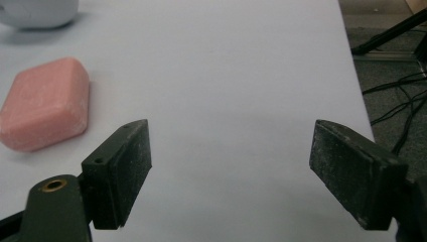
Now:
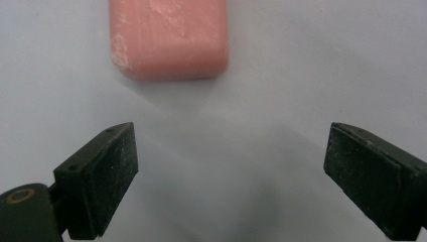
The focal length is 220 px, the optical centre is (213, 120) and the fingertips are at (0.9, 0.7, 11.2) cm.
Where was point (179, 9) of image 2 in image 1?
[40, 95]
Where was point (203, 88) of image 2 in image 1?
[74, 144]
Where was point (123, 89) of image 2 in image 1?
[11, 164]
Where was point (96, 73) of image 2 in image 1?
out of view
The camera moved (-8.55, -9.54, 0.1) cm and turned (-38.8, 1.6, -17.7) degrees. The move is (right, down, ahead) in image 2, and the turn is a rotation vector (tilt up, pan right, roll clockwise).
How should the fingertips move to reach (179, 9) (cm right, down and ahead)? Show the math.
Match in image 1: (40, 95)
Lens distortion: small
Without the rotation = (40, 95) rotated by (38.8, -1.6, 17.7) degrees = (-18, -210)
Shift in y = -210 - 9 = -219 px
Pixels from centre = -210 - 120 = -330 px
Depth = (focal length * move down - pixels from centre * move ahead) / shift = (220 * (-9.54) - (-330) * 0.1) / (-219) = (-2098.8 - (-33)) / (-219) = -2065.8 / (-219) = 9.4 cm
Right of the camera = (x - centre x) * depth / focal length = (179 - 213) * 9.4 / 220 = -1.5 cm
Down from the camera = (y - centre y) * depth / focal length = (9 - 120) * 9.4 / 220 = -4.7 cm
Offset = (right, down, depth) - fingertips = (-1.5, -4.7, 9.4) - (0.9, 0.7, 11.2) = (-2.4, -5.4, -1.8) cm
Between the fingers? no
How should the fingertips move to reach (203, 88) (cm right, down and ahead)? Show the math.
Match in image 1: (74, 144)
Lens distortion: small
Without the rotation = (74, 144) rotated by (38.8, -1.6, 17.7) degrees = (53, -84)
Shift in y = -84 - 88 = -172 px
Pixels from centre = -84 - 120 = -204 px
Depth = (focal length * move down - pixels from centre * move ahead) / shift = (220 * (-9.54) - (-204) * 0.1) / (-172) = (-2098.8 - (-20.4)) / (-172) = -2078.4 / (-172) = 12.1 cm
Right of the camera = (x - centre x) * depth / focal length = (203 - 213) * 12.1 / 220 = -0.6 cm
Down from the camera = (y - centre y) * depth / focal length = (88 - 120) * 12.1 / 220 = -1.8 cm
Offset = (right, down, depth) - fingertips = (-0.6, -1.8, 12.1) - (0.9, 0.7, 11.2) = (-1.5, -2.5, 0.9) cm
Between the fingers? no
